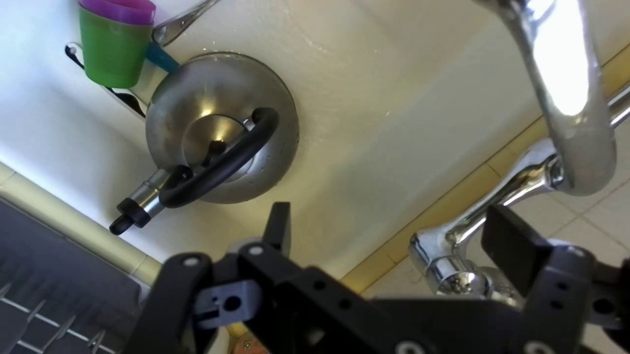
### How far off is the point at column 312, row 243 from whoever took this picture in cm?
50.9 cm

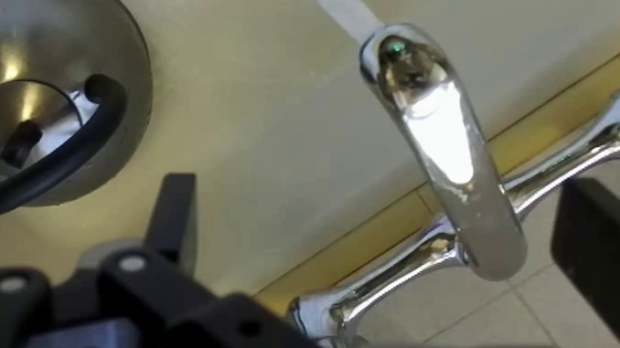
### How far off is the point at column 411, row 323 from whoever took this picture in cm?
47.1 cm

